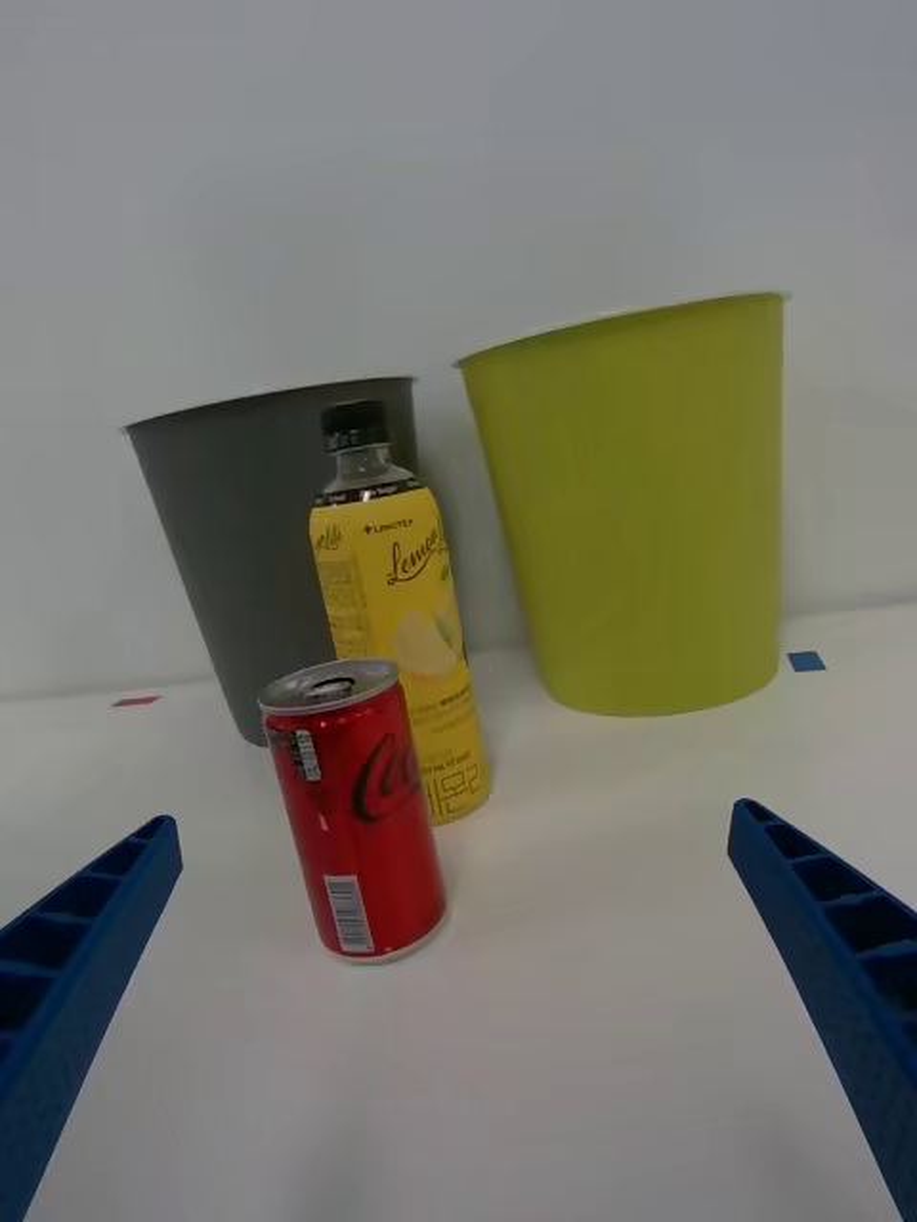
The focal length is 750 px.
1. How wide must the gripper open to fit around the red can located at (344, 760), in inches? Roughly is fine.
2 inches
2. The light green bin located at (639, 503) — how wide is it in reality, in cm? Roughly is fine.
17 centimetres
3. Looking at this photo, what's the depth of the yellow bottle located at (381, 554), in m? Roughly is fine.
0.34 metres
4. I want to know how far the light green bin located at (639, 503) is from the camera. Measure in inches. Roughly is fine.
16 inches
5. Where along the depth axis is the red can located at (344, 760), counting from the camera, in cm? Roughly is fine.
26 centimetres
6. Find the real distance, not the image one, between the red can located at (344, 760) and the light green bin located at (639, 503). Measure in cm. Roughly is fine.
24 centimetres
